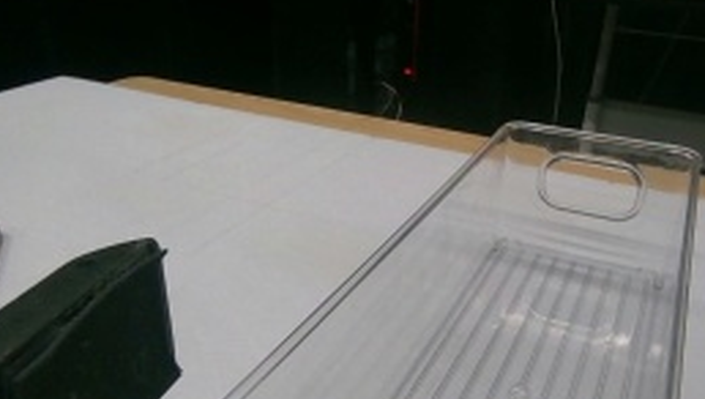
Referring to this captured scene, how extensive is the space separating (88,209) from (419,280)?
0.854ft

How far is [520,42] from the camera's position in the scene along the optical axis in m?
1.757

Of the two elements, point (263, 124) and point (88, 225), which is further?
point (263, 124)

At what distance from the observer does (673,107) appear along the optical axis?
65.15 inches

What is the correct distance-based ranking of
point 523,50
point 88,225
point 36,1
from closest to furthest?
point 88,225
point 36,1
point 523,50

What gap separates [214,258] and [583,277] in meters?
0.210

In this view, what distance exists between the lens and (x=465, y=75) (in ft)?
6.292

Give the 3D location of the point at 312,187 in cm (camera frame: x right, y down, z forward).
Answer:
(-2.7, -0.8, 43.6)

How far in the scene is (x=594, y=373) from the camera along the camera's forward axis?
0.253 meters

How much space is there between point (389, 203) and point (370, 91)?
174.1 centimetres

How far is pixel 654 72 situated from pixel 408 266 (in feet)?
5.554

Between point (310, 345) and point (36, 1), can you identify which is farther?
point (36, 1)

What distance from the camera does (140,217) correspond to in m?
0.397

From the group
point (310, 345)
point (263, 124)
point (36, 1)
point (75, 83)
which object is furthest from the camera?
point (36, 1)

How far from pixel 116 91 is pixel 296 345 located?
0.563 m

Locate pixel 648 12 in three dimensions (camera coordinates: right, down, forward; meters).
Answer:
(0.814, -0.514, 1.591)

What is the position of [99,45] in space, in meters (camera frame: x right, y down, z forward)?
(-0.616, -0.376, 1.557)

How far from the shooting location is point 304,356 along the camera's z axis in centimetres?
17.3

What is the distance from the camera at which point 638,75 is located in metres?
1.668

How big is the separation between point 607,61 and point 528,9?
10.78 inches

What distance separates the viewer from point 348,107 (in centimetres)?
188.8

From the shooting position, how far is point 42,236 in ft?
1.237
